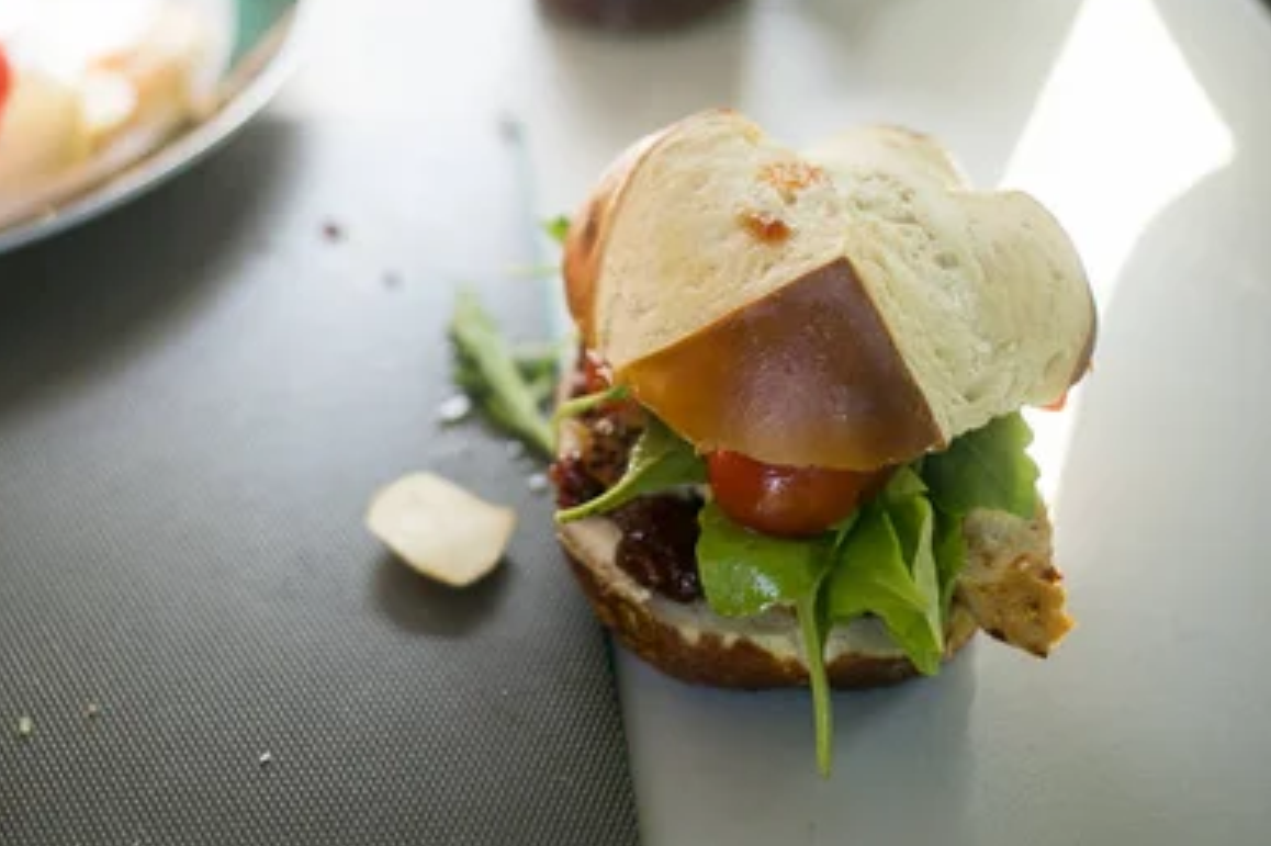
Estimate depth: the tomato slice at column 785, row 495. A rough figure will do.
Estimated at 42 cm.
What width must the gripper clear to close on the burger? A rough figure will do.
About 9 cm, judging by the image.
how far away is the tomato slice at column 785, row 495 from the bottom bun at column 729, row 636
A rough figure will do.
Close to 3 cm.
